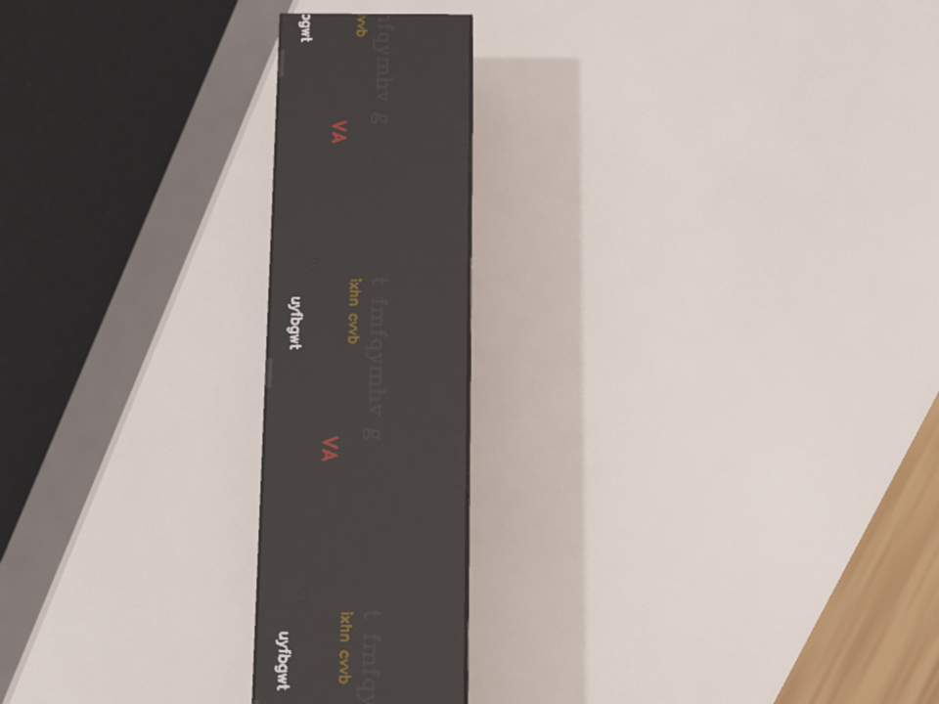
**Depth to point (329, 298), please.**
Around 35.5 centimeters.

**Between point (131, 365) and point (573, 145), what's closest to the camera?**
Point (573, 145).

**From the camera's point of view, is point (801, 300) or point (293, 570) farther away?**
Point (801, 300).

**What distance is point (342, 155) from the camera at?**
Around 36.3 centimeters.

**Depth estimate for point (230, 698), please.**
Around 37.1 centimeters.

